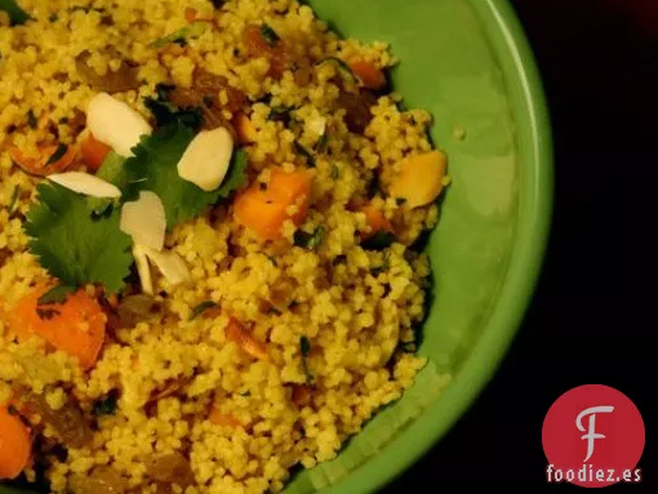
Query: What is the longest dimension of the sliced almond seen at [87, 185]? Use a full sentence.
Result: Along its longest axis, the sliced almond seen at [87, 185] measures 1.7 cm.
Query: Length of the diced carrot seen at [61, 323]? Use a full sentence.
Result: A ruler laid along the diced carrot seen at [61, 323] would read about 2.5 cm.
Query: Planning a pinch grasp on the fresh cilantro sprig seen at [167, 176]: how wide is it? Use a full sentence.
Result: The fresh cilantro sprig seen at [167, 176] is approximately 3.2 cm in width.
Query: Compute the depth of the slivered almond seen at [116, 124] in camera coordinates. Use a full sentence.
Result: The z-distance from the camera to the slivered almond seen at [116, 124] is 35.0 cm.
